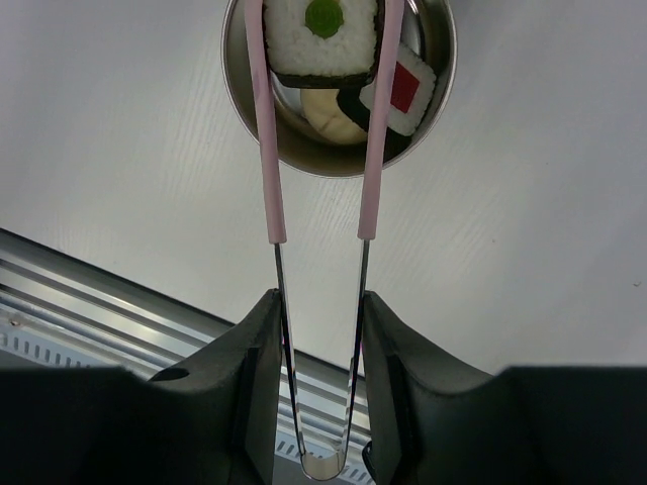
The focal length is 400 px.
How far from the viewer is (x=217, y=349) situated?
0.294ft

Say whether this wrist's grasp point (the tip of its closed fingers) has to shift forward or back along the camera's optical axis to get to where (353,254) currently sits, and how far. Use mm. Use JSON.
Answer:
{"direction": "forward", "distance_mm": 167}

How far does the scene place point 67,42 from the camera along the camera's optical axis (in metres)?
0.264

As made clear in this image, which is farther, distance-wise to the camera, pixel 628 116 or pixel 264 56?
pixel 628 116

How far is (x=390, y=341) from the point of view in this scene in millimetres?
94

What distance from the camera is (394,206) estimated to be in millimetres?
294

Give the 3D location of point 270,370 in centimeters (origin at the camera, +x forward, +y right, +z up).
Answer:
(8.4, -1.2, -2.6)

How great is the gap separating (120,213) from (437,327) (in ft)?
0.922

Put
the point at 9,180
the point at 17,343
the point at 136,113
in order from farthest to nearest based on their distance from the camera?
the point at 17,343 → the point at 9,180 → the point at 136,113

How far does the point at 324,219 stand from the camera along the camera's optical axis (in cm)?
30.5

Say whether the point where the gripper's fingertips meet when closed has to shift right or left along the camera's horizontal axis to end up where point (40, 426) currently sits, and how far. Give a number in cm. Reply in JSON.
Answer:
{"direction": "left", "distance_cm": 2.1}

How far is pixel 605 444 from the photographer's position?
0.030 m

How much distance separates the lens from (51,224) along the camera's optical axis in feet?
1.094

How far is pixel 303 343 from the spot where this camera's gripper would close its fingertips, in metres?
0.226

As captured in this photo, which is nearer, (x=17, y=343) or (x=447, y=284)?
(x=447, y=284)

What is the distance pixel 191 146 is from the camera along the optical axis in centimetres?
28.9

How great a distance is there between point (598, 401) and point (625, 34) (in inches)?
11.20

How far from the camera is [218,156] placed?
29.0 centimetres

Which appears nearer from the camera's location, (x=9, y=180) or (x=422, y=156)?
(x=422, y=156)

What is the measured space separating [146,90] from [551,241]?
0.313 m

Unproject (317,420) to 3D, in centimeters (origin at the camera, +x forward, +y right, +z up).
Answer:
(40.7, -1.0, -18.0)

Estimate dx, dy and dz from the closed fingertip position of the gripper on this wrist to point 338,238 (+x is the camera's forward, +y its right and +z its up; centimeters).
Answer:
(16.2, 1.0, 2.6)

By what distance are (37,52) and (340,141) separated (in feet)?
0.718

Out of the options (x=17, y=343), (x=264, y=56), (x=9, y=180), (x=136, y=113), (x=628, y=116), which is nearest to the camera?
(x=264, y=56)

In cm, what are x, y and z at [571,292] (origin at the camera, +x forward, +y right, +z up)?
(31.2, 19.4, -3.6)

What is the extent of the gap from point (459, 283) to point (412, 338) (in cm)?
23.9

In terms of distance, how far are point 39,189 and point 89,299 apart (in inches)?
4.24
